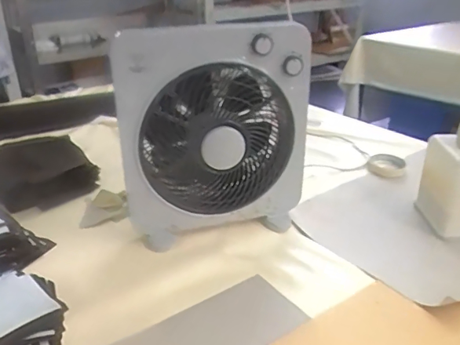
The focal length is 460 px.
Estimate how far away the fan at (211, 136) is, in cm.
81.8
